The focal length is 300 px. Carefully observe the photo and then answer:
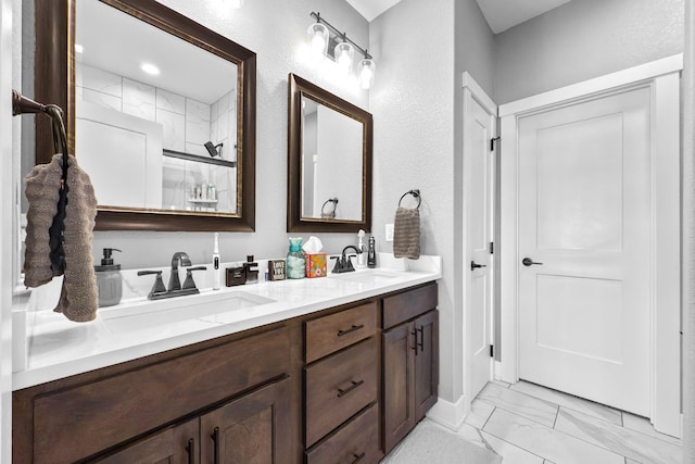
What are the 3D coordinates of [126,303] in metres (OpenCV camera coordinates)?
(-0.78, 0.25, 1.05)

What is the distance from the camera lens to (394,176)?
6.91 ft

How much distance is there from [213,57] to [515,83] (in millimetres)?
2197

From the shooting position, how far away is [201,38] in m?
1.32

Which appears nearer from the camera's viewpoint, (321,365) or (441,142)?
(321,365)

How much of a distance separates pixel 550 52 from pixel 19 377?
3097mm

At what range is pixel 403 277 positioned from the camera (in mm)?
1711

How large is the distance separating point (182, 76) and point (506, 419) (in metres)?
2.57

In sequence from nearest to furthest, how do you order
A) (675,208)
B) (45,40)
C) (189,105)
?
(45,40)
(189,105)
(675,208)

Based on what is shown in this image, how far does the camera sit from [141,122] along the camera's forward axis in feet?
3.86

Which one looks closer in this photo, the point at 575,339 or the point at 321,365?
the point at 321,365

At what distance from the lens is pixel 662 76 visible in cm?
174

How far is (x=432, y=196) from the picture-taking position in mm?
1899

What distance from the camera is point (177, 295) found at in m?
1.17

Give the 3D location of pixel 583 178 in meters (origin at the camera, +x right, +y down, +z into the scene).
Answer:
(1.65, -0.37, 2.07)

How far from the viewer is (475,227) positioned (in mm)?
2113

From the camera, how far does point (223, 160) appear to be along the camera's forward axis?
1.40 meters

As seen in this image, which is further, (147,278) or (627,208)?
(627,208)

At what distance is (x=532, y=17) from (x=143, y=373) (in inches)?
124

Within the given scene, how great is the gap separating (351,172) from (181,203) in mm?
1136

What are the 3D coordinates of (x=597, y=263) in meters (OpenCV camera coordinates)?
(1.70, 0.21, 2.02)

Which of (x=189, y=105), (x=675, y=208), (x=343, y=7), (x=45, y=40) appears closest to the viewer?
(x=45, y=40)

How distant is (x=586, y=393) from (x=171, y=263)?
2.71m
